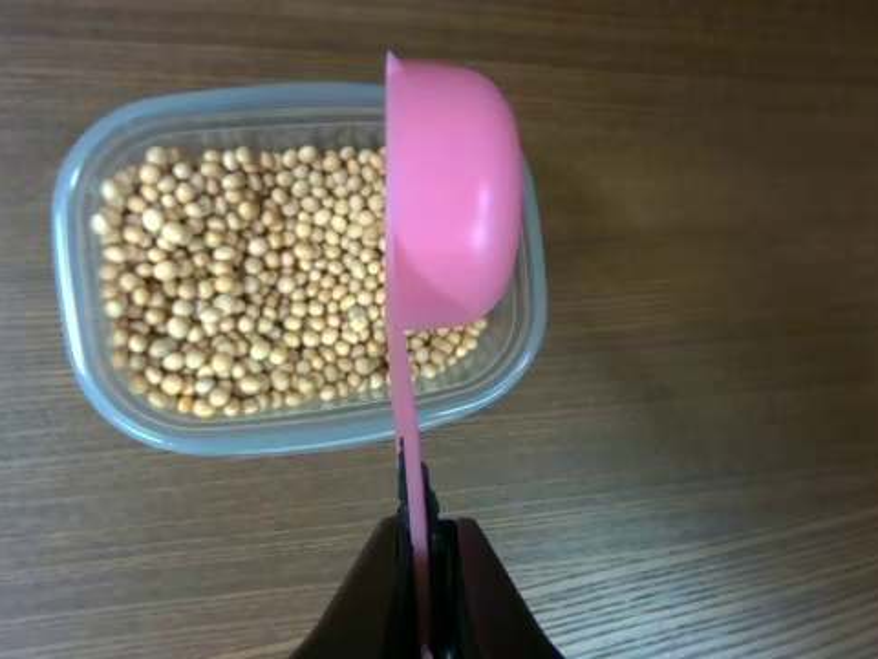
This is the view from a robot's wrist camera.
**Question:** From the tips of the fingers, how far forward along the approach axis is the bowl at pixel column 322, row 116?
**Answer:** ~14.5 centimeters

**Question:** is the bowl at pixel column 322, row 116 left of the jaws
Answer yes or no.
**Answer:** Yes

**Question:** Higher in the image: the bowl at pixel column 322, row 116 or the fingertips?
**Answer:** The bowl at pixel column 322, row 116

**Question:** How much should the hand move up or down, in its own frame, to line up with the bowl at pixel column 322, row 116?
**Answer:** 5.3 centimeters up

